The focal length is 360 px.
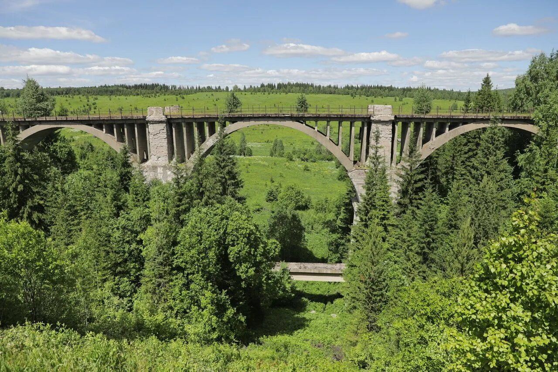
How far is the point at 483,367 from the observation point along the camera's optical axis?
31.4ft

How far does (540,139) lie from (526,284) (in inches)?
1398

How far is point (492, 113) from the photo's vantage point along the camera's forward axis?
36781mm

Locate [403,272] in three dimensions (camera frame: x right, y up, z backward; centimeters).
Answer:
(901, -626, -2608)

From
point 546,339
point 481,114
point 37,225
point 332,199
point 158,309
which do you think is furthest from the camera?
point 332,199

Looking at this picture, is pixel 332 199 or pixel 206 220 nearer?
pixel 206 220

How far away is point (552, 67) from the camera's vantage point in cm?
4469

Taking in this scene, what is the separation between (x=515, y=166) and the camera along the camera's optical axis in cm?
4584

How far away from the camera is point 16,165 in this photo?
2822 centimetres

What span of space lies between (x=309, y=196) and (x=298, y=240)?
67.7ft

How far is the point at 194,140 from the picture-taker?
3791cm

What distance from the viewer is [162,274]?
2400 cm

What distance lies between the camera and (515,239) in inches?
353

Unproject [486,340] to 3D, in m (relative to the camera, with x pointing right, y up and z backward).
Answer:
(5.47, -4.07, -9.53)

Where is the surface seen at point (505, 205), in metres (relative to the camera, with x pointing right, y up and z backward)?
(21.73, -1.89, -34.75)

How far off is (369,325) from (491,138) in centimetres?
2847

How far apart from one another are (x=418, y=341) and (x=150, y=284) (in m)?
17.0

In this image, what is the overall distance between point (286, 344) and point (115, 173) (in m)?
22.0

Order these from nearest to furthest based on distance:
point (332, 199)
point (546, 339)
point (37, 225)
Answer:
1. point (546, 339)
2. point (37, 225)
3. point (332, 199)

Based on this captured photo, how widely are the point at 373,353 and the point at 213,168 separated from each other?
64.5 ft

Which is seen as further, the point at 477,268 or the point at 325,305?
the point at 325,305

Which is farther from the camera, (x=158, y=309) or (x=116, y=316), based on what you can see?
(x=158, y=309)

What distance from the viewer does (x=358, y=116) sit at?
33906 mm
